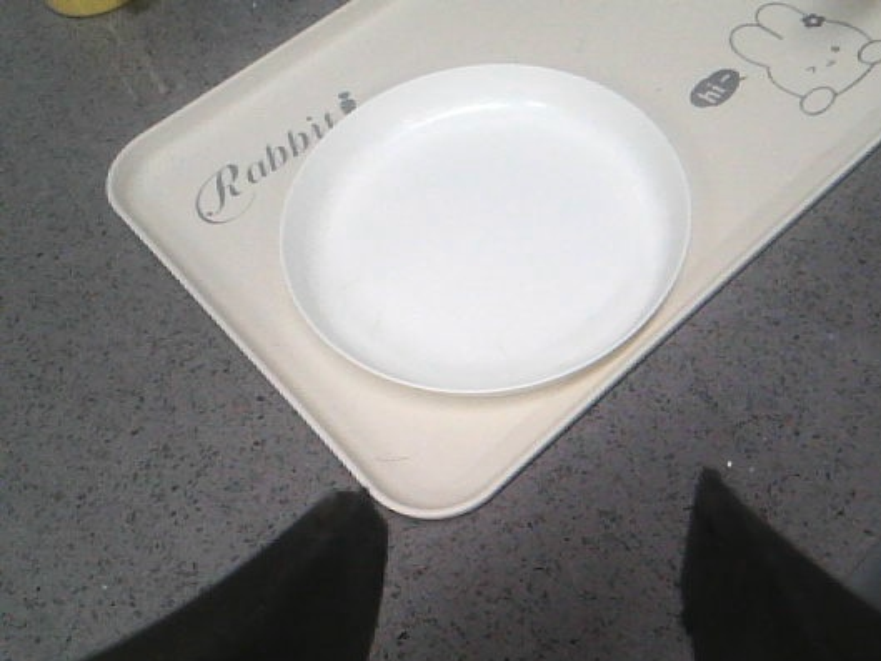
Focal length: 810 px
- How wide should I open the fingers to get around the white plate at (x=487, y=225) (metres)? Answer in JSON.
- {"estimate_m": 0.183}
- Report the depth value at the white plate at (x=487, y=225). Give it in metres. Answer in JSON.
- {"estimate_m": 0.384}
